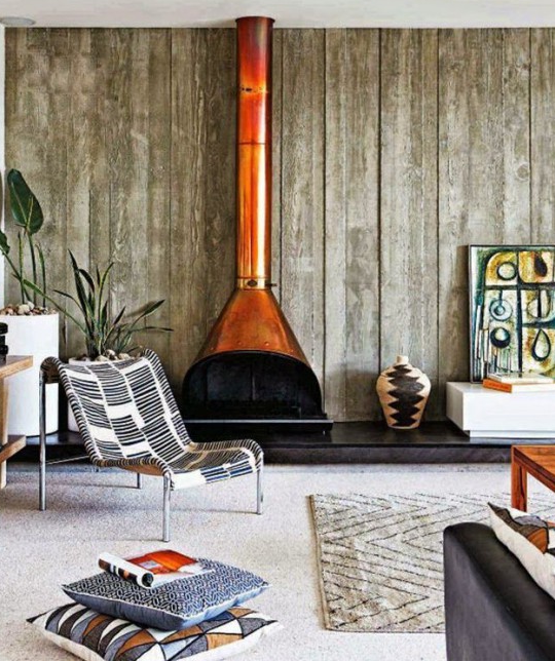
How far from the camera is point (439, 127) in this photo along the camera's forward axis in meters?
5.41

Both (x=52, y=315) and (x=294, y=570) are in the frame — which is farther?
(x=52, y=315)

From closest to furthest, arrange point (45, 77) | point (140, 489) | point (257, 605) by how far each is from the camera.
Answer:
point (257, 605) < point (140, 489) < point (45, 77)

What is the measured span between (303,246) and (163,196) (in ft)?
2.87

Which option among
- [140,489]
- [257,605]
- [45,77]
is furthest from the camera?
[45,77]

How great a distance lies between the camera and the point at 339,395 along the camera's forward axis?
5470 mm

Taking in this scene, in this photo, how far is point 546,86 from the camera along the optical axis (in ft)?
17.7

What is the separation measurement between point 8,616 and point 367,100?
12.1ft

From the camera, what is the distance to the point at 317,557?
333 centimetres

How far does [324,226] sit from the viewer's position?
5416 millimetres

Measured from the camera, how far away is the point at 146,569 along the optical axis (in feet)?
8.79

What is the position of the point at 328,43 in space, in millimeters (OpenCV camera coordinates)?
(298, -1681, 5368)

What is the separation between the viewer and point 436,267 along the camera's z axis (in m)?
5.44

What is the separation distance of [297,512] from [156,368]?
992mm

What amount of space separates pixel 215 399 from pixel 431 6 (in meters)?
2.48

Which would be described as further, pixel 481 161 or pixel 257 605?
pixel 481 161

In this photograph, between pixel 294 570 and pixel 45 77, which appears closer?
pixel 294 570

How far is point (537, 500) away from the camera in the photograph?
163 inches

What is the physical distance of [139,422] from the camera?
417 centimetres

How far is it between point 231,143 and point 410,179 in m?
1.07

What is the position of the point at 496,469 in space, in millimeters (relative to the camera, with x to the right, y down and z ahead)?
(1154, 732, 4831)

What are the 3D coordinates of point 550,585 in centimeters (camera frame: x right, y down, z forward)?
(40, 38, 136)

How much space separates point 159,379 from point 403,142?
2141mm
